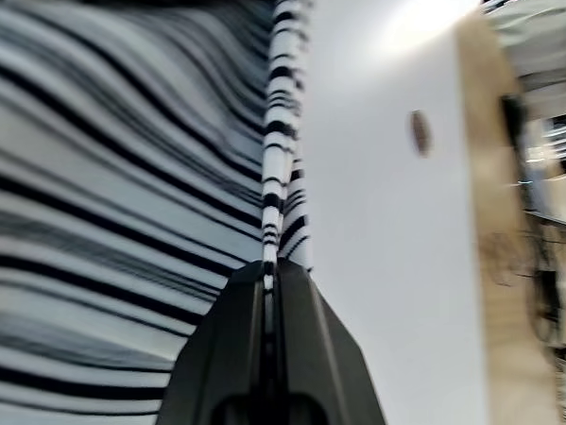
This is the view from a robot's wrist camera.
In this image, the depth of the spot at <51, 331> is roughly 8.8 centimetres.
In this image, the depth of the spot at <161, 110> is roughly 11.6 centimetres.
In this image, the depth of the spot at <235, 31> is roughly 14.3 centimetres.
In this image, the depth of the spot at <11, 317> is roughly 8.4 centimetres.
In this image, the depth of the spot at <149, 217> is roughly 10.8 centimetres.
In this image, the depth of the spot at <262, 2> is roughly 16.0 centimetres.
